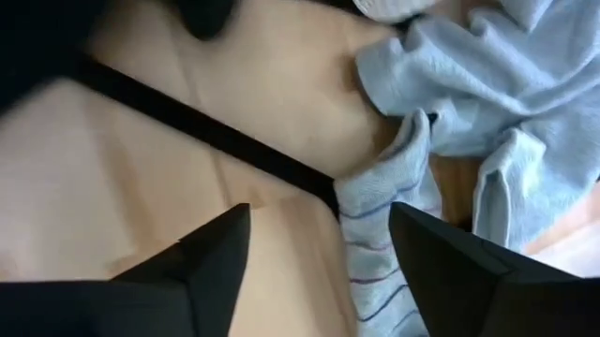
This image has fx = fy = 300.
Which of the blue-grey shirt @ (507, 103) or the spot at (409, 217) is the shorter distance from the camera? the spot at (409, 217)
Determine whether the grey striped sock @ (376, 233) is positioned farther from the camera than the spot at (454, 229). yes
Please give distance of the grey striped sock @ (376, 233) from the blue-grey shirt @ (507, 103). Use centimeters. 10.7cm
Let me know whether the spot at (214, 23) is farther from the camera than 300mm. no
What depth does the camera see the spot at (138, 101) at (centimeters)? 13.5cm
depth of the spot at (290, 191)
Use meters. 0.160m
